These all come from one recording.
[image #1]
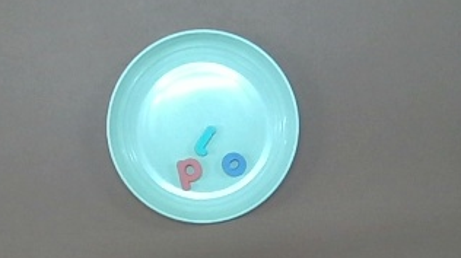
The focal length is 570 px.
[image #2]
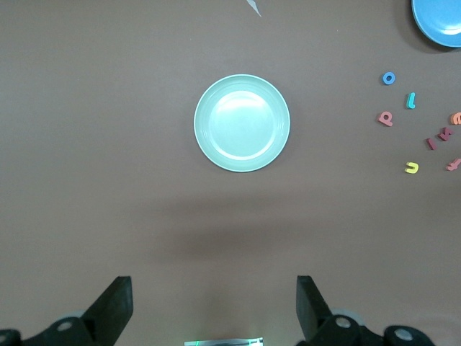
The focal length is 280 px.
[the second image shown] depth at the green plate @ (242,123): 0.593 m
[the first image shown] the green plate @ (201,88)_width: 0.197 m
